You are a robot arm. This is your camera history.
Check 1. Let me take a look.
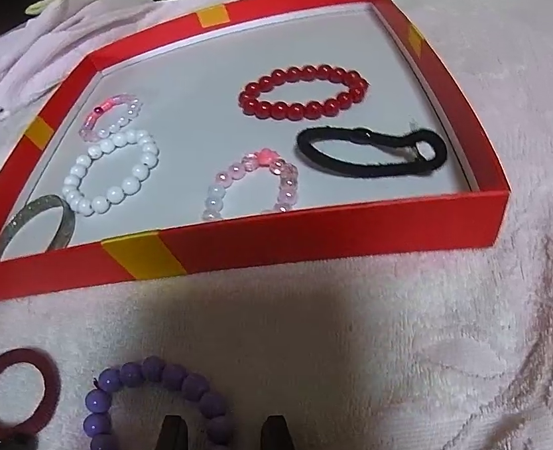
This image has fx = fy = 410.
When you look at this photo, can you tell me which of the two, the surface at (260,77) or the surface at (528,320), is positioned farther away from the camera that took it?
The surface at (260,77)
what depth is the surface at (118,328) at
6.0 inches
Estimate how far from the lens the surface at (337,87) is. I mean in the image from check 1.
9.0 inches
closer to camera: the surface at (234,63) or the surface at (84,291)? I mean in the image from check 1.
The surface at (84,291)
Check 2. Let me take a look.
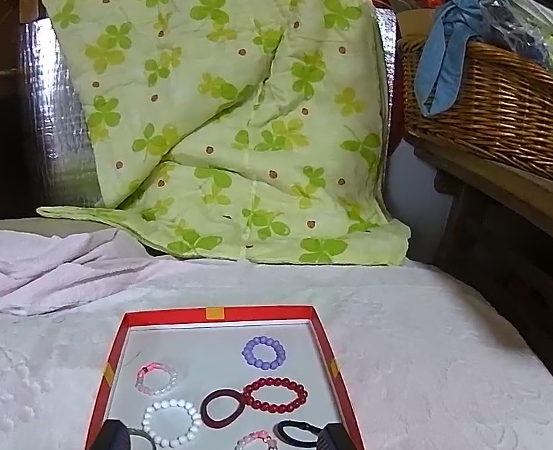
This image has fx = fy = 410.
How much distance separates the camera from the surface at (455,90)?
26.4 inches
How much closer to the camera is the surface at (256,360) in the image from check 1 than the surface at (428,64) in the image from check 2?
20.7 inches
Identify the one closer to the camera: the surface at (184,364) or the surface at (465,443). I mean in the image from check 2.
The surface at (465,443)
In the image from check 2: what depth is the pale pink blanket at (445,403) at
17.2 inches
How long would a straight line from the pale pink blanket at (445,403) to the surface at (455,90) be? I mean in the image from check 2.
20.9 inches
